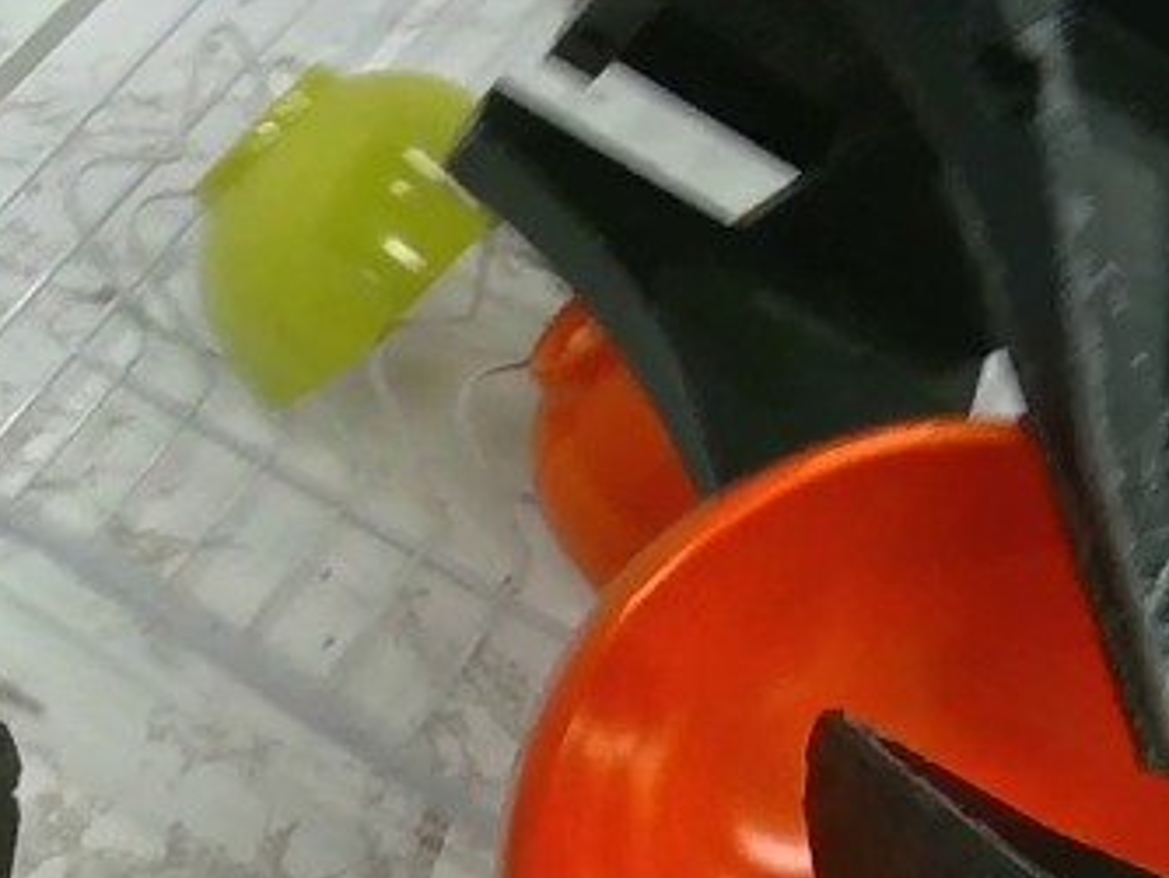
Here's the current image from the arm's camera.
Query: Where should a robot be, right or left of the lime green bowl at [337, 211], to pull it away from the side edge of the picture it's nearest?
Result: Right.
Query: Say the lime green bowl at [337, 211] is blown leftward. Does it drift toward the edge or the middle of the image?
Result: The edge.
